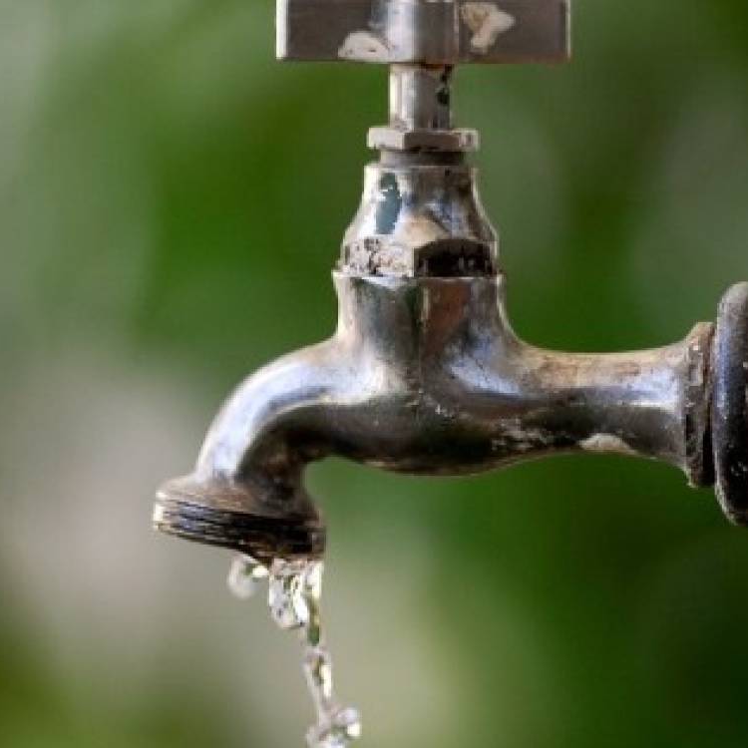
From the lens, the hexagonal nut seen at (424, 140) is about 50.9 centimeters away.
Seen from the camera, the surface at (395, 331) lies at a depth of 51.3 centimeters.
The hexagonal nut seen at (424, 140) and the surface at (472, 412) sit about 4.3 centimeters from each other.
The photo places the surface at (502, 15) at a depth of 50.4 centimeters.
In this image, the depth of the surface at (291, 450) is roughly 52.5 centimeters.
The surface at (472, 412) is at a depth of 51.5 centimeters.
